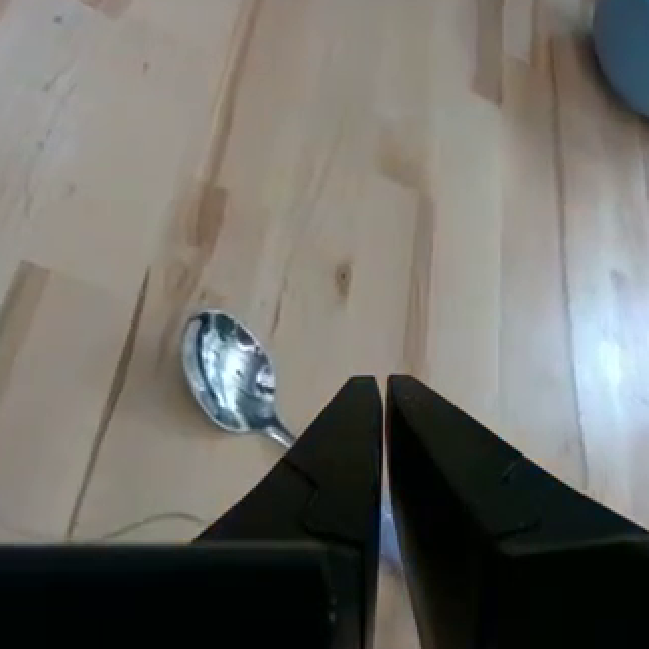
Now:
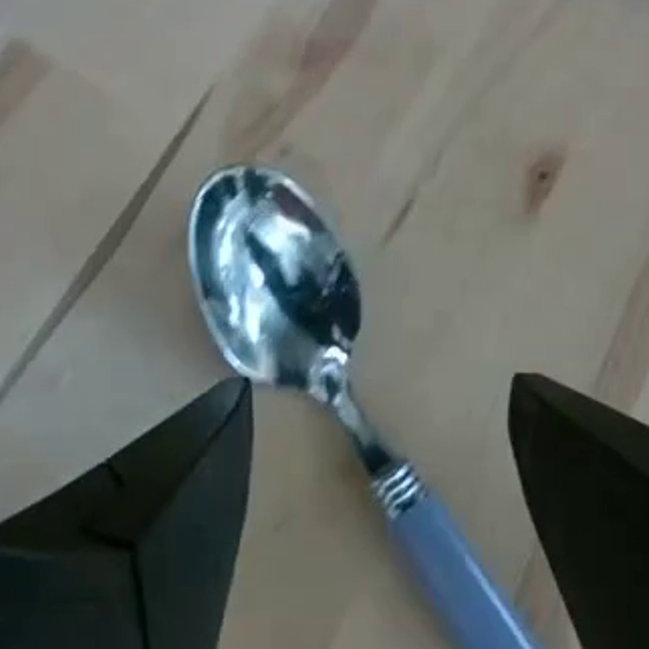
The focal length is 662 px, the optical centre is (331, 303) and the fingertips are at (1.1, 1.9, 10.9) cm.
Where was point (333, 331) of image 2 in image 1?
[268, 392]
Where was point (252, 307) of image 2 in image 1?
[228, 393]
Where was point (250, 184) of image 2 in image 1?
[219, 325]
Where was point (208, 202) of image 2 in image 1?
[195, 341]
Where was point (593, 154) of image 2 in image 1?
[365, 258]
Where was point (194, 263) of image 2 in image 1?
[194, 379]
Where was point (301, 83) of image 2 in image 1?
[199, 252]
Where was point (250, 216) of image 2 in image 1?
[220, 345]
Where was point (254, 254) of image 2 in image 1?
[224, 366]
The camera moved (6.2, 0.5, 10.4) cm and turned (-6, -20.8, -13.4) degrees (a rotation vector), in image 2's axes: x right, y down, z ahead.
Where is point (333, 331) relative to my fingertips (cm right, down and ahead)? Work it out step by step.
Match in image 1: (268, 392)
Lens distortion: small
Corrected for the turn = (268, 392) rotated by (6, 20.8, 13.4) degrees = (499, 335)
Shift in x = 499 − 333 = 166 px
Pixels from centre = 499 − 331 = 168 px
Depth = (focal length × move right − pixels from centre × move ahead) / shift = (662 × 6.2 − 168 × 10.4) / 166 = (4104.4 − 1747.2) / 166 = 2357.2 / 166 = 14.2 cm
Right of the camera = (x − centre x) × depth / focal length = (333 − 331) × 14.2 / 662 = 0.0 cm
Down from the camera = (y − centre y) × depth / focal length = (331 − 303) × 14.2 / 662 = 0.6 cm
From the fingertips = (right, down, depth) − fingertips = (0.0, 0.6, 14.2) − (1.1, 1.9, 10.9) = (-1.1, -1.3, 3.3) cm
If I closed now, would that point be between the fingertips? no
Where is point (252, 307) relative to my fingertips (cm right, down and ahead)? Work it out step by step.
Match in image 1: (228, 393)
Lens distortion: small
Corrected for the turn = (228, 393) rotated by (6, 20.8, 13.4) degrees = (459, 325)
Shift in x = 459 − 252 = 207 px
Pixels from centre = 459 − 331 = 128 px
Depth = (focal length × move right − pixels from centre × move ahead) / shift = (662 × 6.2 − 128 × 10.4) / 207 = (4104.4 − 1331.2) / 207 = 2773.2 / 207 = 13.4 cm
Right of the camera = (x − centre x) × depth / focal length = (252 − 331) × 13.4 / 662 = -1.6 cm
Down from the camera = (y − centre y) × depth / focal length = (307 − 303) × 13.4 / 662 = 0.1 cm
From the fingertips = (right, down, depth) − fingertips = (-1.6, 0.1, 13.4) − (1.1, 1.9, 10.9) = (-2.7, -1.8, 2.5) cm
If I closed now, would that point be between the fingertips? no
